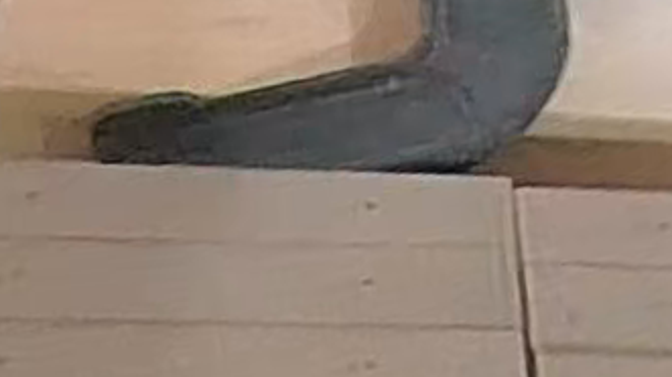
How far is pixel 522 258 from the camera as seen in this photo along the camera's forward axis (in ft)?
1.331

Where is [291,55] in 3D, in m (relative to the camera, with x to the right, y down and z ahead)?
(-0.015, -0.047, 0.514)

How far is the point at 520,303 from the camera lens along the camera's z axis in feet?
1.301

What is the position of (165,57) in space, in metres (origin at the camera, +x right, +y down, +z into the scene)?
(-0.059, -0.045, 0.509)

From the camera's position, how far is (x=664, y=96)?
1.712ft

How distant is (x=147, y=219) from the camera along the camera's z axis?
0.411 m

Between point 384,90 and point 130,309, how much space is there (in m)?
0.125

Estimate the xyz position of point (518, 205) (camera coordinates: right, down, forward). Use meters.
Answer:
(0.052, 0.005, 0.418)

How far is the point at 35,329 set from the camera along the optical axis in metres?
0.389

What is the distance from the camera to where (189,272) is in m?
0.400

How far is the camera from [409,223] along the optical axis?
0.413 m

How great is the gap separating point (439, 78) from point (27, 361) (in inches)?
6.40

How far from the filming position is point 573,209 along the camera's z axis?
41.7 cm

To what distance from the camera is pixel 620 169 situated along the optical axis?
1.685 feet

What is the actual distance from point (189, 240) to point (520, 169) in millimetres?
156
